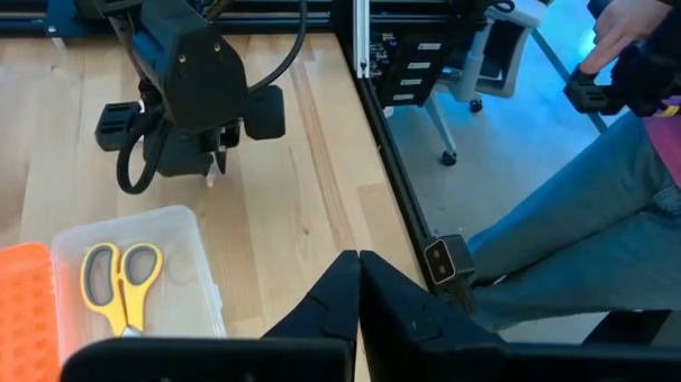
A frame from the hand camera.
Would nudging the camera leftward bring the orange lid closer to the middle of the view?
yes
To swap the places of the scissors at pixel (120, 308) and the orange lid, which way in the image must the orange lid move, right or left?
right
